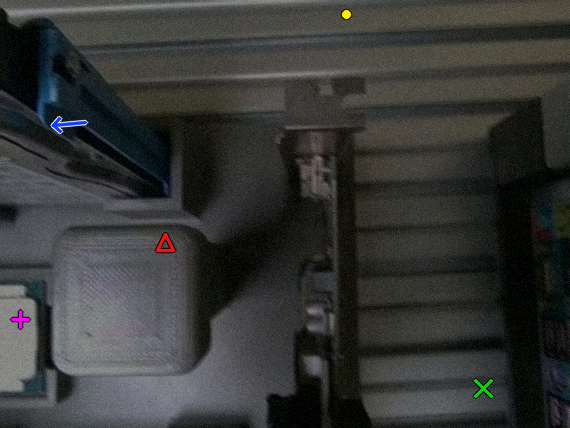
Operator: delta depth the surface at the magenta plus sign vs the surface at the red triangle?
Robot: 4.7in
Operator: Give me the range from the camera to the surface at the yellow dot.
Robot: 9.6in
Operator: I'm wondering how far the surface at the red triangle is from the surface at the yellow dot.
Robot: 8.0in
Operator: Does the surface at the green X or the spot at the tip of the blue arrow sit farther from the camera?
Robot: the surface at the green X
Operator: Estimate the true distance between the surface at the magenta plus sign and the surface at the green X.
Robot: 9.0in
